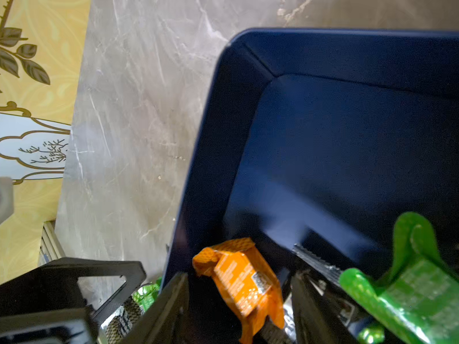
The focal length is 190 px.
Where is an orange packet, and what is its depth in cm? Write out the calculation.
Position in the image: (231, 262)
Endpoints: (224, 300), (272, 270)
Size in the image = sqrt((272 - 224)**2 + (300 - 270)**2) = 57 px
Real size ~ 4.3 cm
Distance = focal length * real size / size in the image = 190 * 4.3 / 57 = 14.3 cm
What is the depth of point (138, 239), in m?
0.26
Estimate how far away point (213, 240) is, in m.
0.18
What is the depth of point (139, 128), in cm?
25.6
